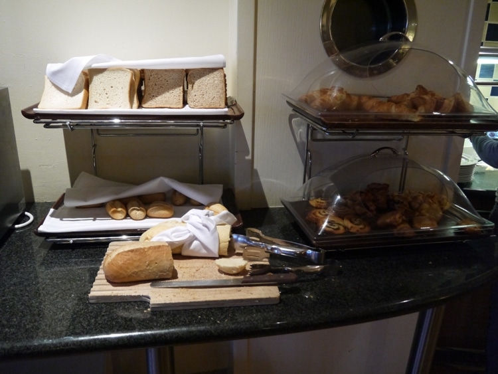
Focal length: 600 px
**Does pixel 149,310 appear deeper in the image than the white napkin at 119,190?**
no

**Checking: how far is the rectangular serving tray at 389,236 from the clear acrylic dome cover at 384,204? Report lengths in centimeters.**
9.7 cm

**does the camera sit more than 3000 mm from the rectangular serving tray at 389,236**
no

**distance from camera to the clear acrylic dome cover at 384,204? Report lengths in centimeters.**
150.5 cm

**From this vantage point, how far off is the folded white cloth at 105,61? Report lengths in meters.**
1.450 m

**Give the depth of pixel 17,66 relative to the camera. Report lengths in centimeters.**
157.0 cm

